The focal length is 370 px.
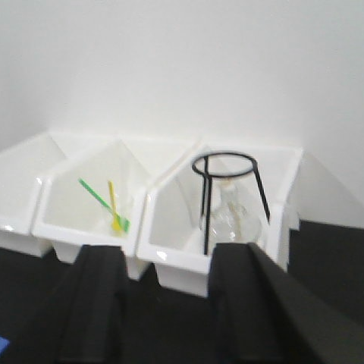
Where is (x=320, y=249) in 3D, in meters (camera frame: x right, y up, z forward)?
(0.191, -0.094, 0.531)

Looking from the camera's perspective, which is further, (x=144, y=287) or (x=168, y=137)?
(x=168, y=137)

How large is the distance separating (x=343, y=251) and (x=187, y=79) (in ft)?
1.092

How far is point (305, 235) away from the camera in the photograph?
0.564m

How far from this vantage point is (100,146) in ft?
2.052

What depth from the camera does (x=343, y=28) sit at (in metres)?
0.470

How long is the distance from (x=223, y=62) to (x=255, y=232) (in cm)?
24.8

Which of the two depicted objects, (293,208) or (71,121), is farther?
(71,121)

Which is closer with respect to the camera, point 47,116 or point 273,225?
point 273,225

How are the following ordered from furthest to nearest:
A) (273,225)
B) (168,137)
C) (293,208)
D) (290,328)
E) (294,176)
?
(168,137) → (293,208) → (294,176) → (273,225) → (290,328)

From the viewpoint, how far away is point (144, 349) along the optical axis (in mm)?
389

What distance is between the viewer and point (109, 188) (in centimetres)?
60.7

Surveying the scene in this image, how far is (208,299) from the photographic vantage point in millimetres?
451

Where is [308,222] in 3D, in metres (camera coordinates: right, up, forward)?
(0.198, -0.062, 0.597)

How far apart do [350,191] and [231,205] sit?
189 mm

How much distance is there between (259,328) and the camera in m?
0.078

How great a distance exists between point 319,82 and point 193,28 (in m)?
0.192

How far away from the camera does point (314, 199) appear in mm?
572

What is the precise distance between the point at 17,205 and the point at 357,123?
21.66 inches

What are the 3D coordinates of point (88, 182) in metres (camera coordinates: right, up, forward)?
(-0.143, -0.002, 0.574)

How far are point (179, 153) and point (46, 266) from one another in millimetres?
263

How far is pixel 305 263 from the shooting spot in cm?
50.5

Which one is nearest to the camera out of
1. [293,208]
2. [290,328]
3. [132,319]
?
[290,328]
